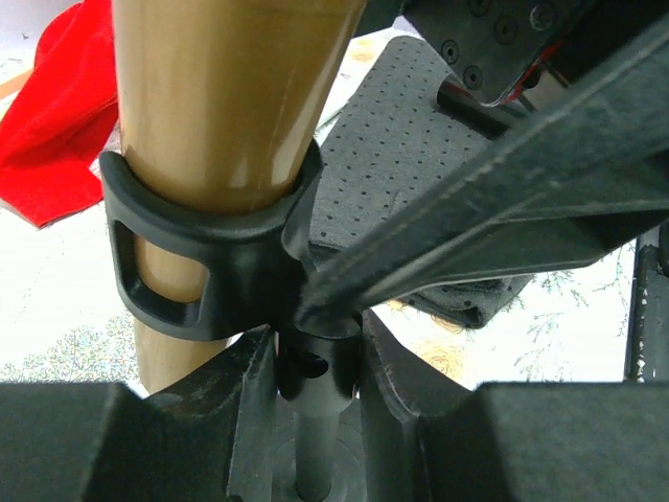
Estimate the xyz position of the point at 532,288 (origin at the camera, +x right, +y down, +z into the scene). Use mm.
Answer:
(146, 28, 333)

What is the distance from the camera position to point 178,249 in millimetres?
78

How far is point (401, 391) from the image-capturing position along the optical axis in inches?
3.07

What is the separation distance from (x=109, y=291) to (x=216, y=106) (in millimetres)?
287

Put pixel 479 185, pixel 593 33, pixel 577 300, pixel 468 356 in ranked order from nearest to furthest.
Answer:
pixel 479 185, pixel 593 33, pixel 468 356, pixel 577 300

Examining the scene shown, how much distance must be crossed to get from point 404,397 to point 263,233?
0.121 feet

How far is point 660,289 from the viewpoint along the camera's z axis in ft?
1.106

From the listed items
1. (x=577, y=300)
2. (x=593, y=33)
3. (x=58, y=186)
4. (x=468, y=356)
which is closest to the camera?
(x=593, y=33)

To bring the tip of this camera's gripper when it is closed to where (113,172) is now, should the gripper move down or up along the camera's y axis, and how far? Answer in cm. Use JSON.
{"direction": "up", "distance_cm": 3.4}

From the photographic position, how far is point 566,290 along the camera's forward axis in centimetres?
33.4

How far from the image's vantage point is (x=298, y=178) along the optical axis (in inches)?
3.51

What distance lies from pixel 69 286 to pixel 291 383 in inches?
10.44

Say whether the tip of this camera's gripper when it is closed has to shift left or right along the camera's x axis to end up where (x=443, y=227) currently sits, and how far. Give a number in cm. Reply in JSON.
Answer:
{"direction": "right", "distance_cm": 2.0}

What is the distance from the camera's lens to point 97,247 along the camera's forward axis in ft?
1.109

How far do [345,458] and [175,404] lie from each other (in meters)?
0.214

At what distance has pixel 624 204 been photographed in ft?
0.287

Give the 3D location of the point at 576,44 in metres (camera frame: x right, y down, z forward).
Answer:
(0.059, -0.051, 0.111)

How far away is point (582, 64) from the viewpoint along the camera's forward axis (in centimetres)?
11.1

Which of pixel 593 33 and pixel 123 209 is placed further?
pixel 593 33

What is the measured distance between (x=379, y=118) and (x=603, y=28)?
13.98 inches

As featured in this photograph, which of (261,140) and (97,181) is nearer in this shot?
(261,140)

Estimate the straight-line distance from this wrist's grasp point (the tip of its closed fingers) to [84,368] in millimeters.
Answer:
200

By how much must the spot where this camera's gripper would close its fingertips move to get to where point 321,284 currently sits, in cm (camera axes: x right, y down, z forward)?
(0.2, -1.5, -7.5)

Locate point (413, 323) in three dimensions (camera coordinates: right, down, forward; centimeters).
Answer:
(5.3, 4.9, 30.6)

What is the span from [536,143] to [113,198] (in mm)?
69

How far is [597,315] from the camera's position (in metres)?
0.319

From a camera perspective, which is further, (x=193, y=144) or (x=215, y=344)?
(x=215, y=344)
